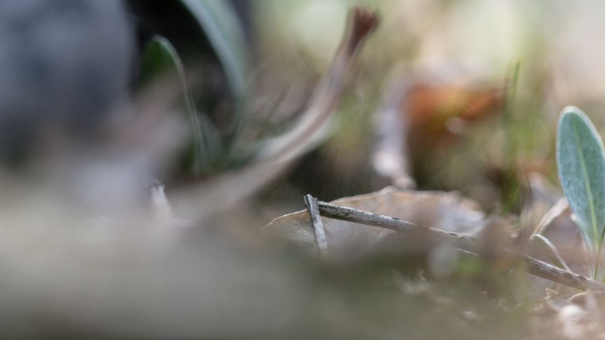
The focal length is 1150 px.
Prompt: How wide does the thin twig at x=285, y=141 measure, in m? Format: JSON
Response: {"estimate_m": 0.005}

Prompt: Taking depth into account, what's the distance between the dried stem at x=473, y=248 and the thin twig at x=285, y=141, in m? Format: JSON
Response: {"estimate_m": 0.051}

